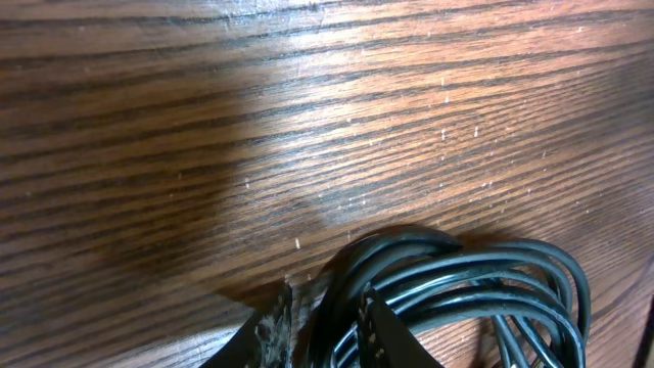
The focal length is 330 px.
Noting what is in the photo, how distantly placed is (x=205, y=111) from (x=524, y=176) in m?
0.11

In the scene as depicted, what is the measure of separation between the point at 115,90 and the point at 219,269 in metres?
0.05

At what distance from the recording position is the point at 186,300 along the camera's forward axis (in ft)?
0.28

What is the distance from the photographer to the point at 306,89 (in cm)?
8.0

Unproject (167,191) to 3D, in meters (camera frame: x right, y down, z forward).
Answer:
(-0.036, 0.001, 0.075)

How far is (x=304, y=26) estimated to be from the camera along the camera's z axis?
0.246ft

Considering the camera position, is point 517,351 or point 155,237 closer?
point 155,237

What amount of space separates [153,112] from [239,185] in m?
0.02

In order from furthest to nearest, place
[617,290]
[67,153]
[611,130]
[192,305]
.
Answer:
[617,290]
[611,130]
[192,305]
[67,153]

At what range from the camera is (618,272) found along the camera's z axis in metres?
0.17

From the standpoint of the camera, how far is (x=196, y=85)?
7.1 cm

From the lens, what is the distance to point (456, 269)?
0.11 meters

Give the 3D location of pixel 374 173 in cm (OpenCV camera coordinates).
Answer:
(1.3, -0.3, 9.4)

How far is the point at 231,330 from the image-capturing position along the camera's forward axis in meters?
0.09

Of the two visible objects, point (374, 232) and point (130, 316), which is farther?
point (374, 232)

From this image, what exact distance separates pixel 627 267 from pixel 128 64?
0.760 feet

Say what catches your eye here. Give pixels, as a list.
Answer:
- cables (491, 276)

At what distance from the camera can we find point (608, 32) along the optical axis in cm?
11.3
